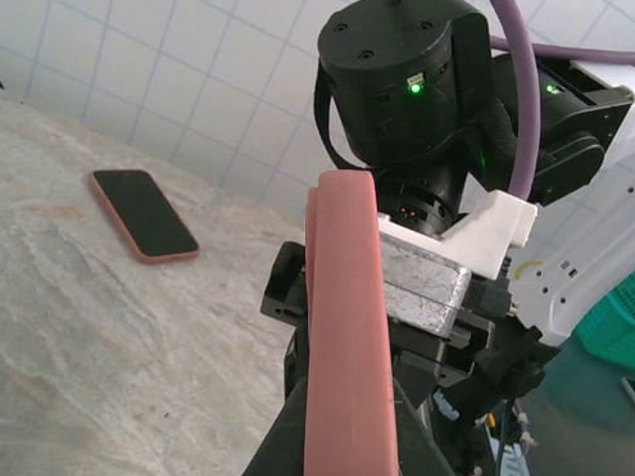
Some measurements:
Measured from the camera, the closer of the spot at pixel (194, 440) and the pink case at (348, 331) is the pink case at (348, 331).
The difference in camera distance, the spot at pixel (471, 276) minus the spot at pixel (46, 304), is -27.4 cm.
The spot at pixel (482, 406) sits 52.7 cm from the camera.
